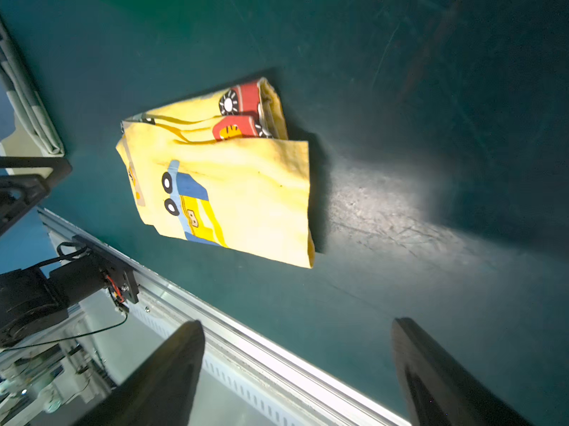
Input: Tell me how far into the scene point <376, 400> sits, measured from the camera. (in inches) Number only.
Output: 7.7
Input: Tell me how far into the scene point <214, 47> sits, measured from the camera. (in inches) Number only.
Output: 6.5
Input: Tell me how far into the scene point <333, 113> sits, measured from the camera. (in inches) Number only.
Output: 5.4
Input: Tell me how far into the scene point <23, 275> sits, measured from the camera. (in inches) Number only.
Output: 14.3
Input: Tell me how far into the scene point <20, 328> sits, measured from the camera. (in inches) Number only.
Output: 13.3
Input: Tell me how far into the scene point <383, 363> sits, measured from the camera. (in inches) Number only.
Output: 7.0
